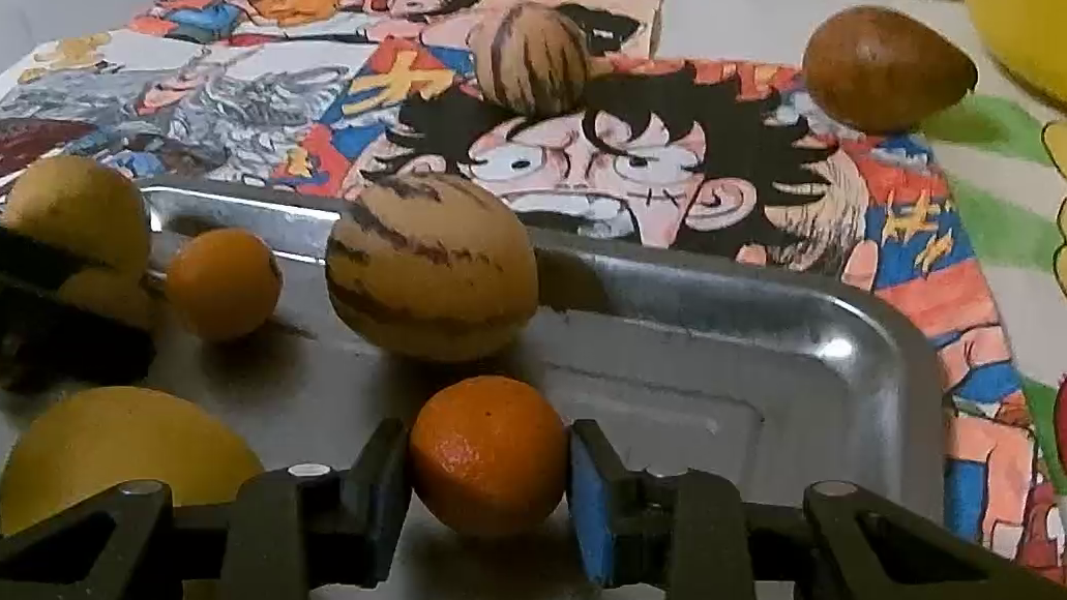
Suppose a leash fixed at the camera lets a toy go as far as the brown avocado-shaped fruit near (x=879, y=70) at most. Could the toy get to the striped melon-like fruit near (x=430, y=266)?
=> Yes
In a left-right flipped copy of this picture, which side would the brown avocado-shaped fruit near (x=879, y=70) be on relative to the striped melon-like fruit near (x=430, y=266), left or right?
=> Left
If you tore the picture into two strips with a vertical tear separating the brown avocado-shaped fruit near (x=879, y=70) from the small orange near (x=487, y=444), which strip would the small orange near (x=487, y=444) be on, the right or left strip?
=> Left
